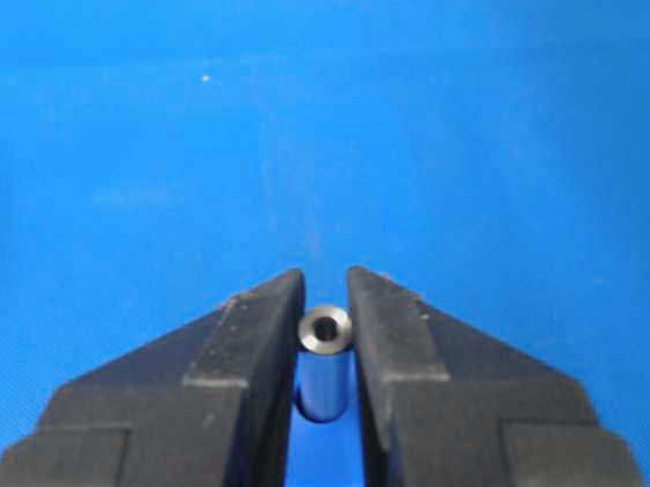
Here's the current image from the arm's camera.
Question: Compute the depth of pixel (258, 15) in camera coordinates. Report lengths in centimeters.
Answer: 29.9 centimeters.

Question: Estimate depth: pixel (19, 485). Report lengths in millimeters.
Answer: 78 millimeters.

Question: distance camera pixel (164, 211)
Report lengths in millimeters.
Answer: 252 millimeters.

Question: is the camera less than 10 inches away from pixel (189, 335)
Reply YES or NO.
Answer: YES.

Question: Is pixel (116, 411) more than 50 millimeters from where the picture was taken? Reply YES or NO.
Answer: YES.

